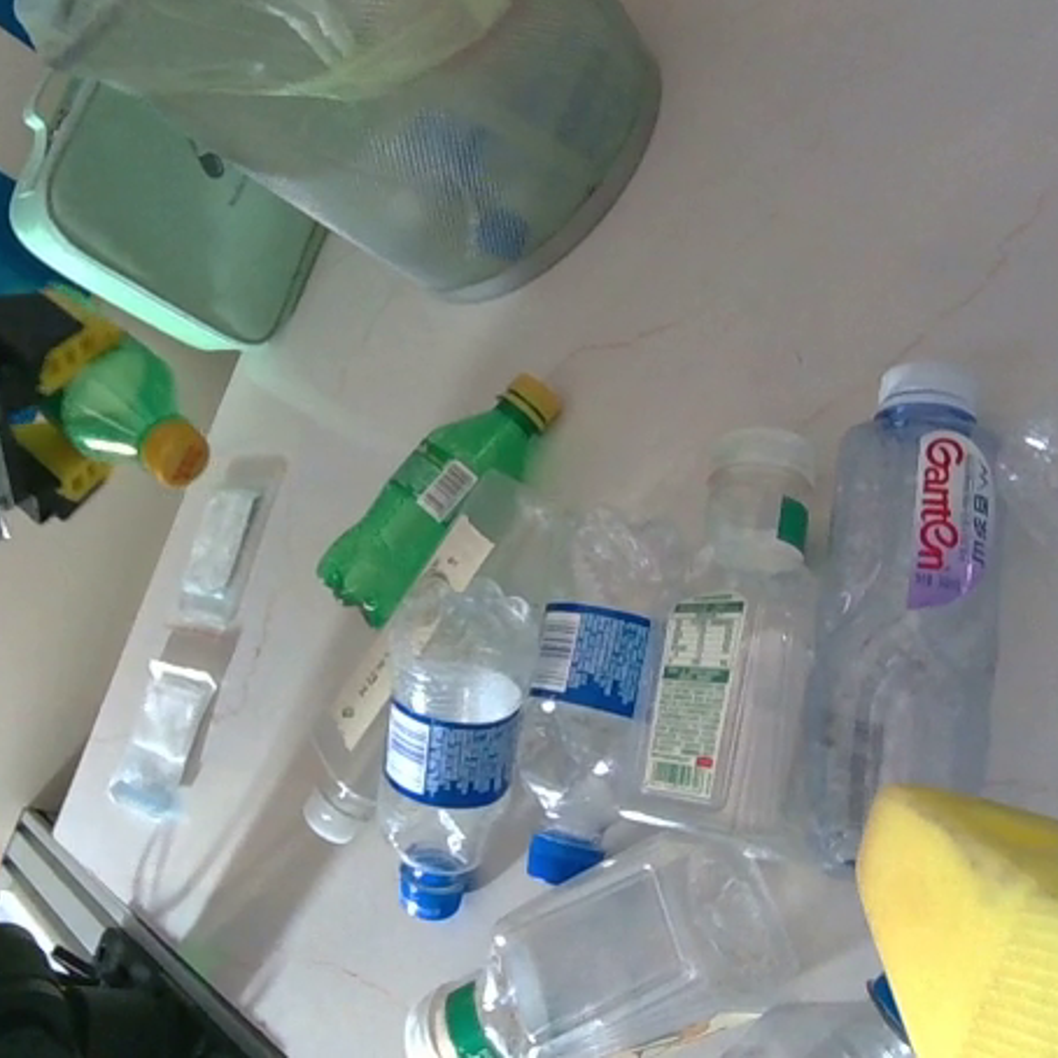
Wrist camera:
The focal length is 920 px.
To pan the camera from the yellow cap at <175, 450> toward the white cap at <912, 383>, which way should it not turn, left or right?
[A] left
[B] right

[A] left

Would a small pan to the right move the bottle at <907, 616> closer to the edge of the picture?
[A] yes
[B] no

[B] no

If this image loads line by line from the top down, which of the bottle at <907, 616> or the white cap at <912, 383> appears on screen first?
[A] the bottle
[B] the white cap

[B] the white cap

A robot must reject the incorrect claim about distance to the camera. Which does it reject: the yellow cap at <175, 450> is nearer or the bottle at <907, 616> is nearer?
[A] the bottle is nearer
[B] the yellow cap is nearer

[B] the yellow cap is nearer

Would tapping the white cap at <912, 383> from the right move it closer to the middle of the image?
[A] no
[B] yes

[B] yes

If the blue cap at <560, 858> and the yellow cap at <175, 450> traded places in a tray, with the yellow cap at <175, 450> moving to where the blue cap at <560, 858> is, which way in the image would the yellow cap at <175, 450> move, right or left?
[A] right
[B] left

[A] right

